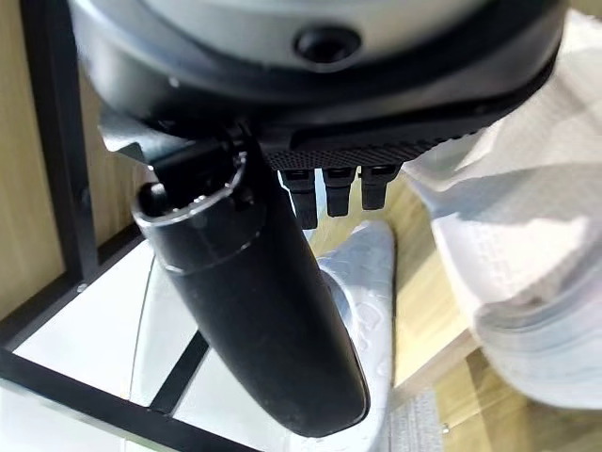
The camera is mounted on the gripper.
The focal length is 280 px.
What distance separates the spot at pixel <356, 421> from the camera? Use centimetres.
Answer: It's about 9.6 centimetres away.
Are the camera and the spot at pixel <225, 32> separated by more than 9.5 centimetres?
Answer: No
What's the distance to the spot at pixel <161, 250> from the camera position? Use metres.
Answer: About 0.058 metres from the camera.
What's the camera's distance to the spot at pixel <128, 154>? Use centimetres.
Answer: Estimated at 5.8 centimetres.
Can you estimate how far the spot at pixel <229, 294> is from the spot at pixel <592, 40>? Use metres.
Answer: Best guess: 0.162 metres.
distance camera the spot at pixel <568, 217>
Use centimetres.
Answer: 11.5 centimetres or so.
